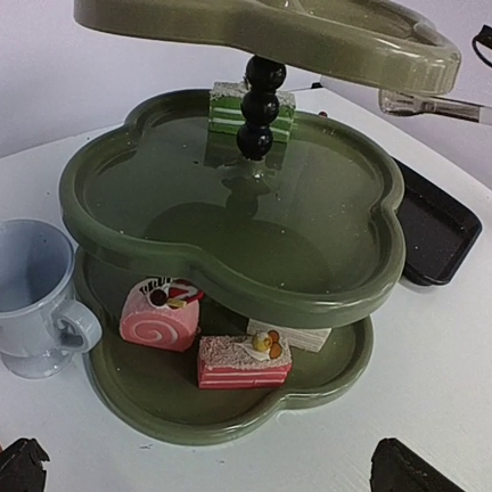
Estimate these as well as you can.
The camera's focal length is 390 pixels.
If someone behind the camera can't find the pale blue cup, should I say check to the right or left of the pink roll cake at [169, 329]?
left
Judging by the camera image, is 'the gripper is not to the right of the pale blue cup' true or false?
false
